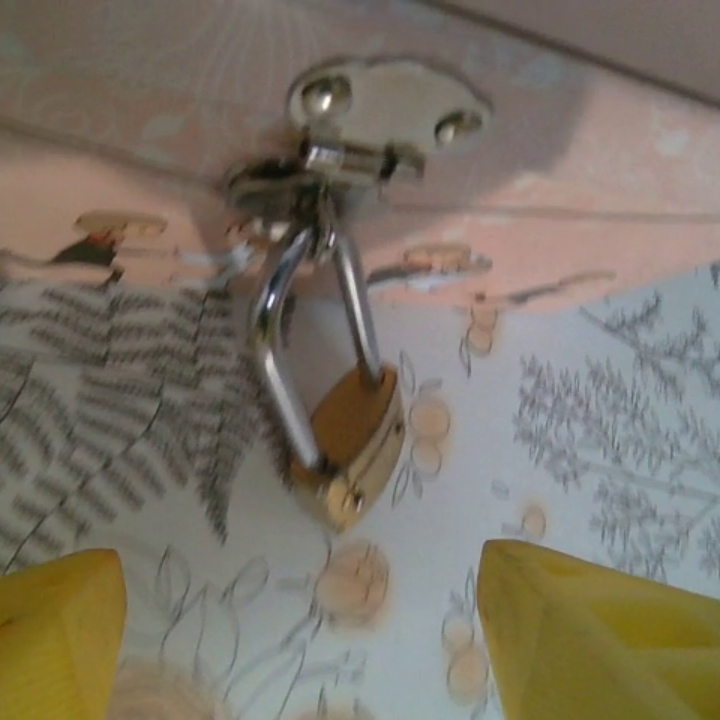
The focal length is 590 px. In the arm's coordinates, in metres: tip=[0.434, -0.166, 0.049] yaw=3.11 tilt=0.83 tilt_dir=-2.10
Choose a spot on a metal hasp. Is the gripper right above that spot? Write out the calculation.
Metal hasp: pixel (369, 119)
Going straight down, the gripper lands at: (232, 561)
Gap right in the image ≈ -0.015 m (as if seen from straight overhead; perspective puts the point's pixel right of the landing spot)
Gap up in the image ≈ 0.049 m
Image right, in the arm's axes = (cos(yaw), sin(yaw)) = (cos(3.11), sin(3.11)) = (-1.000, 0.032)
Image up, in the arm's axes = (-sin(yaw), cos(yaw)) = (-0.032, -1.000)
Move = gap right · image right + gap up · image up = -0.015 · (-1.000, 0.032) + 0.049 · (-0.032, -1.000) = (0.013, -0.049) m
Target = tip + move = (0.434, -0.166) + (0.013, -0.049) = (0.447, -0.215) m
Length of the move = √(0.013² + (-0.049)²) = 0.051 m
Lined up (within 0.02 m)? 0.051 ≥ 0.02, so no
